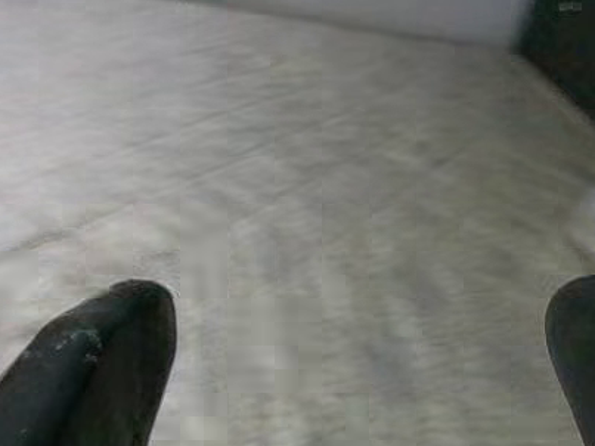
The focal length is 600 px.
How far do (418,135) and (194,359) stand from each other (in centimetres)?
59.8

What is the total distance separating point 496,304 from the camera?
65.3cm

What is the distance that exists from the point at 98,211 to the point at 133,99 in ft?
0.920

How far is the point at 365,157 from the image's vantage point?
0.878 metres

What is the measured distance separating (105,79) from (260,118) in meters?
0.235

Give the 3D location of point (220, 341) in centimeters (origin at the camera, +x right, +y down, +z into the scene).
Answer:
(-6.8, 10.6, 53.2)

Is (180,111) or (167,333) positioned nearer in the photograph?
(167,333)

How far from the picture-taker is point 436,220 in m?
0.775

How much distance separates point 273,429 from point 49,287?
0.248 meters

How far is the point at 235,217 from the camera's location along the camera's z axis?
0.695m

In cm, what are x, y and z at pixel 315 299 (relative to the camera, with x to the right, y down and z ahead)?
(1.8, 7.7, 60.2)

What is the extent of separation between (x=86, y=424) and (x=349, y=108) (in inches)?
38.06

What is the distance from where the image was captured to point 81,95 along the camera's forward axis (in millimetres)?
869

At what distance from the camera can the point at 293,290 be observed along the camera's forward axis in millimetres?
609

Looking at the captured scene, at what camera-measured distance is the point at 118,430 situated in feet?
0.249

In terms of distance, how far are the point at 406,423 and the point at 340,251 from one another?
23.4 centimetres

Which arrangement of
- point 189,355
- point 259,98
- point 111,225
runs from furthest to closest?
point 259,98 → point 111,225 → point 189,355

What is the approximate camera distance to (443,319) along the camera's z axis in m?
0.612

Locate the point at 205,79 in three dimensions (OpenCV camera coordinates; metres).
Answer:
(-0.144, -0.226, 0.984)

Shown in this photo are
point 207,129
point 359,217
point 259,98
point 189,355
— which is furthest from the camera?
point 259,98

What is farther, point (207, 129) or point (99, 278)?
point (207, 129)

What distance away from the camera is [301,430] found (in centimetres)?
46.9

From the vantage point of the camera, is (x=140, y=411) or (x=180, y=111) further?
(x=180, y=111)
